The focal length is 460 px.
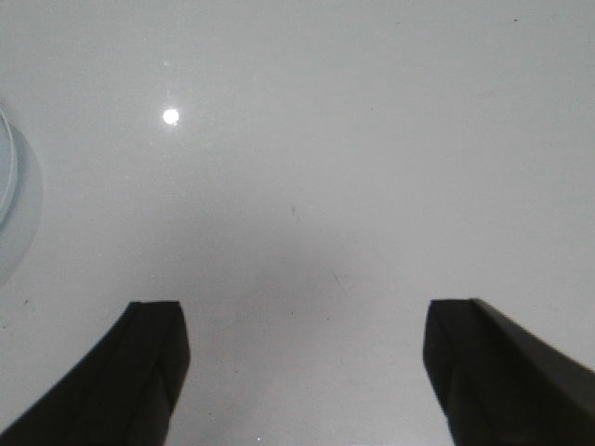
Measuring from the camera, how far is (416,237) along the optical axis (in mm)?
336

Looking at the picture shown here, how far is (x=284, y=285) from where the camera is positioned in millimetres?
326

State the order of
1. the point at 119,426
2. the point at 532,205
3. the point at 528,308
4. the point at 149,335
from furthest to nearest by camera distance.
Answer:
the point at 532,205, the point at 528,308, the point at 149,335, the point at 119,426

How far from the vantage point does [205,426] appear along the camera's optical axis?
29.9cm

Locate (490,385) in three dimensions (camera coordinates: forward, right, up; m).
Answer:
(0.084, 0.036, -0.031)

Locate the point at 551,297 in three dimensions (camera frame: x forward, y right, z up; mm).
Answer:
(322, 179, -60)

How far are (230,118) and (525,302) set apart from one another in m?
0.258

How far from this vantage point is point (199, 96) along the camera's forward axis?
0.374m

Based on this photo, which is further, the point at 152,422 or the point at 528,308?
the point at 528,308

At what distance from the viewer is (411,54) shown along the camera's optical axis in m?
0.384

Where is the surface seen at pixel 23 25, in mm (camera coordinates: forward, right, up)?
(397, -233, 161)

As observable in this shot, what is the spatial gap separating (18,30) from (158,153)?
175 mm

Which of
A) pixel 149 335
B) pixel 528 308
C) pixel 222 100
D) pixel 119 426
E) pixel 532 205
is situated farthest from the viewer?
pixel 222 100

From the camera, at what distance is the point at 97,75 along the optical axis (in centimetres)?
38.1

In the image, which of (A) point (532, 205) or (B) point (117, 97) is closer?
(A) point (532, 205)

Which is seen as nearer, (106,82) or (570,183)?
(570,183)

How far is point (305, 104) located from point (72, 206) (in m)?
0.196

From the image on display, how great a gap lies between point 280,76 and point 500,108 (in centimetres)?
17.9

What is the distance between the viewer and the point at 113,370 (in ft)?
0.284

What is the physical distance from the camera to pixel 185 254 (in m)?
0.334

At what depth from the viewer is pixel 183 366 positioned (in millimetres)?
107

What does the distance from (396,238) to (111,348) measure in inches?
10.56

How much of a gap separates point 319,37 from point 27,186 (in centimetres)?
26.1
